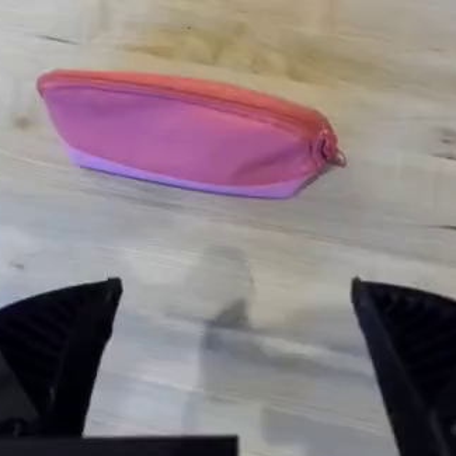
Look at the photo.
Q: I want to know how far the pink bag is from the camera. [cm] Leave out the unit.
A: 38.1
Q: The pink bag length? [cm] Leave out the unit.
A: 24.2
